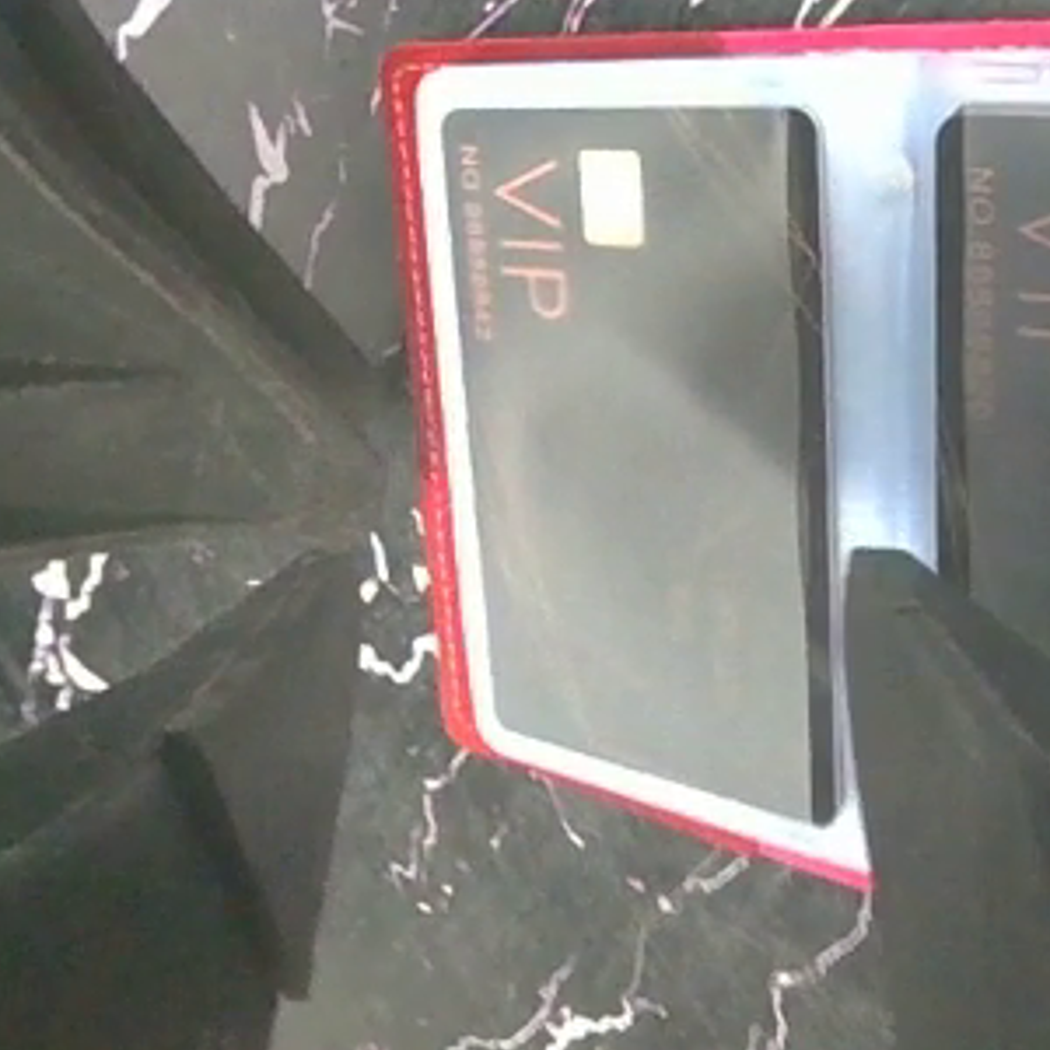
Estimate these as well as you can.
1. Please tell me how long the dark chip-bearing credit card near [631, 211] is.
close to 8.4 centimetres
2. the depth at the dark chip-bearing credit card near [631, 211]?
That's 17.5 centimetres.
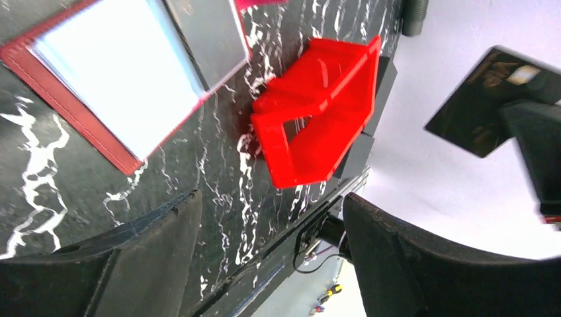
3. the depth at the dark credit card?
That's 18.6 centimetres.
